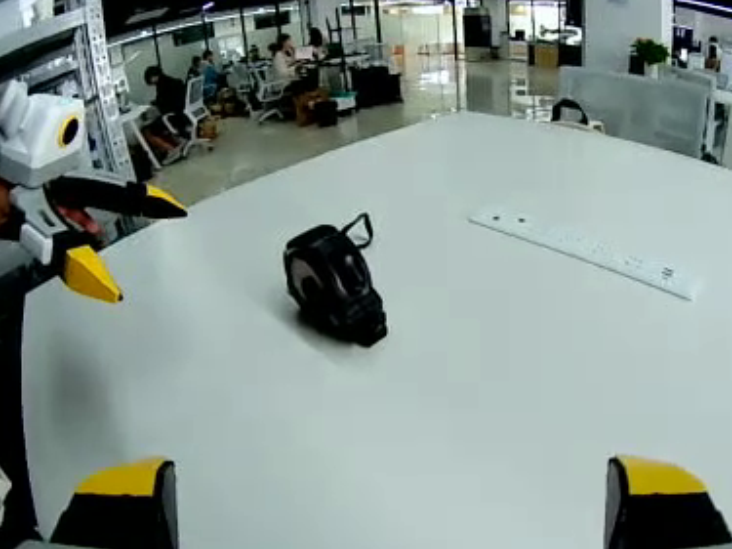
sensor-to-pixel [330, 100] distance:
169in
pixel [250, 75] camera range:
193in
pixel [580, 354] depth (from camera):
12in
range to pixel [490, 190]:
23in
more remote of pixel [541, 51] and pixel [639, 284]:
pixel [541, 51]
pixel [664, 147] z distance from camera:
32in
